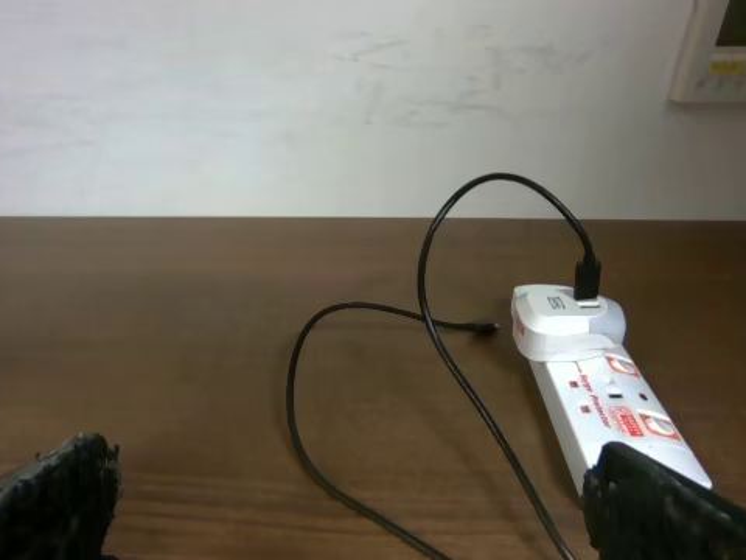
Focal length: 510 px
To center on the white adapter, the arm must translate right.
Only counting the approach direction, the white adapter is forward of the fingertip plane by 17.4 cm.
